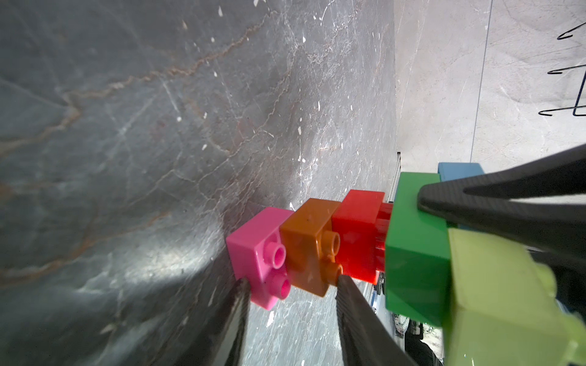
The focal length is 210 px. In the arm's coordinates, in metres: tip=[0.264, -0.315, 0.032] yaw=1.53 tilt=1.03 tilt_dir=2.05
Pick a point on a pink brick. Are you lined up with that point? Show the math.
Pink brick: pixel (257, 252)
Going straight down, the gripper lands at: (292, 290)
Error right in the picture ≈ -0.020 m
Error up in the picture ≈ 0.022 m
Picture right, in the arm's axes = (cos(yaw), sin(yaw)) = (cos(1.53), sin(1.53)) = (0.041, 0.999)
Picture up, in the arm's axes = (-sin(yaw), cos(yaw)) = (-0.999, 0.041)
Move = error right × picture right + error up × picture up = -0.020 × (0.041, 0.999) + 0.022 × (-0.999, 0.041) = (-0.023, -0.019) m
Goal = tip + move = (0.264, -0.315) + (-0.023, -0.019) = (0.241, -0.334) m
Length of the move = √((-0.023)² + (-0.019)²) = 0.030 m
Lined up (within 0.02 m)? 0.030 ≥ 0.02, so no
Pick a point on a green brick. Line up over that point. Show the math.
Green brick: pixel (416, 244)
Going straight down, the gripper lands at: (292, 290)
Error right in the picture ≈ 0.000 m
Error up in the picture ≈ 0.029 m
Picture right, in the arm's axes = (cos(yaw), sin(yaw)) = (cos(1.53), sin(1.53)) = (0.041, 0.999)
Picture up, in the arm's axes = (-sin(yaw), cos(yaw)) = (-0.999, 0.041)
Move = error right × picture right + error up × picture up = 0.000 × (0.041, 0.999) + 0.029 × (-0.999, 0.041) = (-0.029, 0.001) m
Goal = tip + move = (0.264, -0.315) + (-0.029, 0.001) = (0.235, -0.314) m
Length of the move = √((-0.029)² + 0.001²) = 0.029 m
Lined up before moving (within 0.02 m)? 0.029 ≥ 0.02, so no
